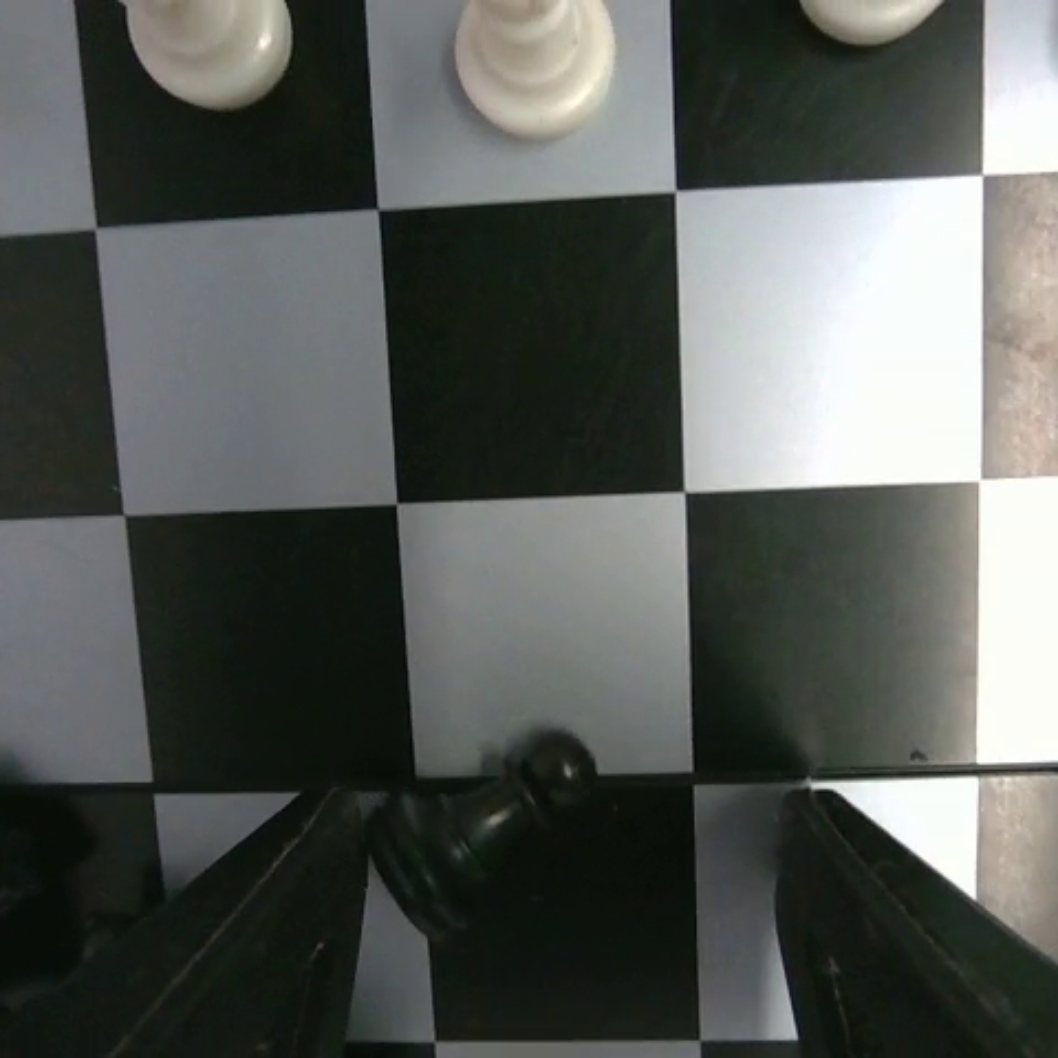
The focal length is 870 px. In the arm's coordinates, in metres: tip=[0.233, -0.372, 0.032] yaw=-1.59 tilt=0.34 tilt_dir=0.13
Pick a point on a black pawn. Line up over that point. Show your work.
Black pawn: at (437, 847)
Spot straight below the gripper: (573, 831)
Gap right in the picture ≈ -0.014 m
Gap up in the picture ≈ 0.002 m
Picture right, in the arm's axes = (cos(yaw), sin(yaw)) = (cos(-1.59), sin(-1.59)) = (-0.019, -1.000)
Picture up, in the arm's axes = (-sin(yaw), cos(yaw)) = (1.000, -0.019)
Move = gap right × picture right + gap up × picture up = -0.014 × (-0.019, -1.000) + 0.002 × (1.000, -0.019) = (0.002, 0.014) m
New position = tip + move = (0.233, -0.372) + (0.002, 0.014) = (0.235, -0.358) m
Length of the move = √(0.002² + 0.014²) = 0.014 m
Lined up before moving (within 0.02 m)? 0.014 < 0.02, so yes
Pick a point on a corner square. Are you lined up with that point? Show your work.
Corner square: at (7, 616)
Spot straight below the gripper: (573, 831)
Gap right in the picture ≈ -0.065 m
Gap up in the picture ≈ 0.025 m
Picture right, in the arm's axes = (cos(yaw), sin(yaw)) = (cos(-1.59), sin(-1.59)) = (-0.019, -1.000)
Picture up, in the arm's axes = (-sin(yaw), cos(yaw)) = (1.000, -0.019)
Move = gap right × picture right + gap up × picture up = -0.065 × (-0.019, -1.000) + 0.025 × (1.000, -0.019) = (0.026, 0.065) m
New position = tip + move = (0.233, -0.372) + (0.026, 0.065) = (0.259, -0.307) m
Length of the move = √(0.026² + 0.065²) = 0.070 m
Lined up (within 0.02 m)? 0.070 ≥ 0.02, so no
